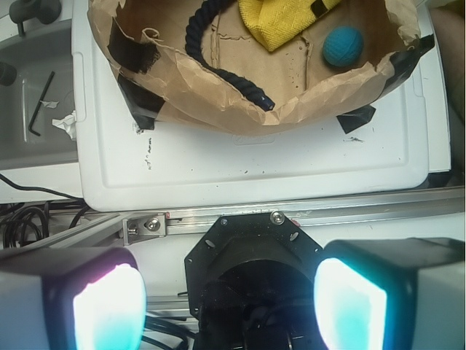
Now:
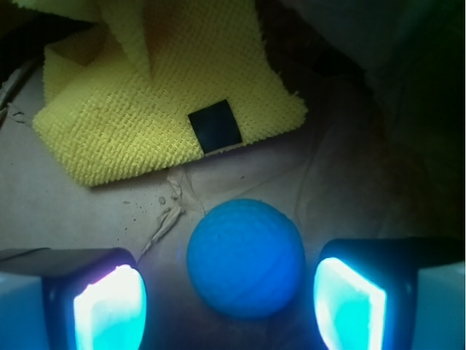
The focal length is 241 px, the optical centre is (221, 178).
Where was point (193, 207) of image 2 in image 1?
[314, 44]
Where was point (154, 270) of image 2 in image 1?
[309, 72]
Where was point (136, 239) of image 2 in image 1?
[299, 64]
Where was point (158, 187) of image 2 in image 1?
[301, 43]
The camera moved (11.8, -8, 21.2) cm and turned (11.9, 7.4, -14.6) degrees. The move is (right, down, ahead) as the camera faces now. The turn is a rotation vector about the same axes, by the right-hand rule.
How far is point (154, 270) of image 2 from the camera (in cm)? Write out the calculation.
Same point in image 1: (309, 72)
Lens distortion: small
With the camera's turn undone = (309, 72) rotated by (-11.9, -7.4, 14.6) degrees = (287, 149)
Parallax in x = 287 − 154 = 133 px
Pixels from centre = 287 − 221 = 66 px
Depth = (focal length × move right − pixels from centre × move ahead) ÷ parallax = (241 × 11.8 − 66 × 21.2) ÷ 133 = (2843.8 − 1399.2) ÷ 133 = 1444.6 ÷ 133 = 10.9 cm
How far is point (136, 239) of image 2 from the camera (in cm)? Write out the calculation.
Same point in image 1: (299, 64)
Lens distortion: small
With the camera's turn undone = (299, 64) rotated by (-11.9, -7.4, 14.6) degrees = (280, 140)
Parallax in x = 280 − 136 = 144 px
Pixels from centre = 280 − 221 = 59 px
Depth = (focal length × move right − pixels from centre × move ahead) ÷ parallax = (241 × 11.8 − 59 × 21.2) ÷ 144 = (2843.8 − 1250.8) ÷ 144 = 1593 ÷ 144 = 11.1 cm
